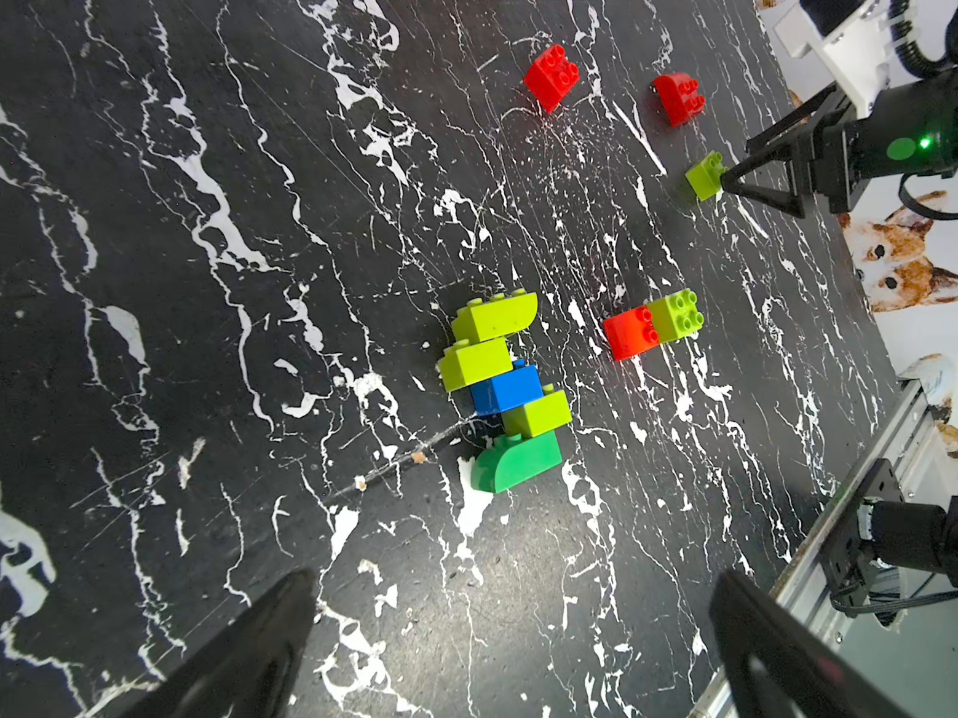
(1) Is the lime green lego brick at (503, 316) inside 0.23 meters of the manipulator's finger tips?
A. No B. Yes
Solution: B.
